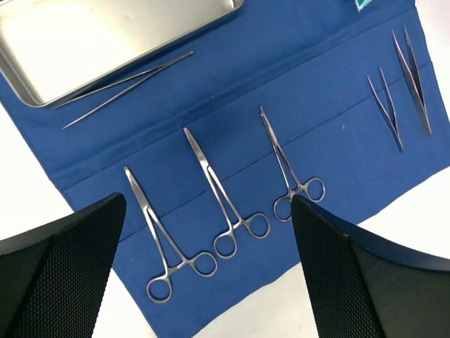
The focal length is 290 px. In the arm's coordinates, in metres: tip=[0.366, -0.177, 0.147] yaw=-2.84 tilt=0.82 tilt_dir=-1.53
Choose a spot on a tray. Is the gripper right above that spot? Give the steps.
Tray: pixel (55, 40)
Spot straight below the gripper: (176, 169)
Gap right in the image ≈ -0.101 m
Gap up in the image ≈ 0.110 m
Image right, in the arm's axes = (cos(yaw), sin(yaw)) = (cos(-2.84), sin(-2.84)) = (-0.955, -0.297)
Image up, in the arm's axes = (-sin(yaw), cos(yaw)) = (0.297, -0.955)
Move = gap right * image right + gap up * image up = -0.101 * (-0.955, -0.297) + 0.110 * (0.297, -0.955) = (0.129, -0.075) m
New position = tip + move = (0.366, -0.177) + (0.129, -0.075) = (0.495, -0.252) m
Distance to move = sqrt(0.129^2 + (-0.075)^2) = 0.149 m
Lined up (within 0.02 m)? 0.149 >= 0.02, so no
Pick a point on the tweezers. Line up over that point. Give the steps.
Tweezers: pixel (411, 70)
Spot straight below the gripper: (176, 169)
Gap right in the image ≈ 0.269 m
Gap up in the image ≈ 0.110 m
Image right, in the arm's axes = (cos(yaw), sin(yaw)) = (cos(-2.84), sin(-2.84)) = (-0.955, -0.297)
Image up, in the arm's axes = (-sin(yaw), cos(yaw)) = (0.297, -0.955)
Move = gap right * image right + gap up * image up = 0.269 * (-0.955, -0.297) + 0.110 * (0.297, -0.955) = (-0.224, -0.185) m
New position = tip + move = (0.366, -0.177) + (-0.224, -0.185) = (0.142, -0.362) m
Distance to move = sqrt((-0.224)^2 + (-0.185)^2) = 0.291 m
Lined up before the move (within 0.02 m)? 0.291 >= 0.02, so no
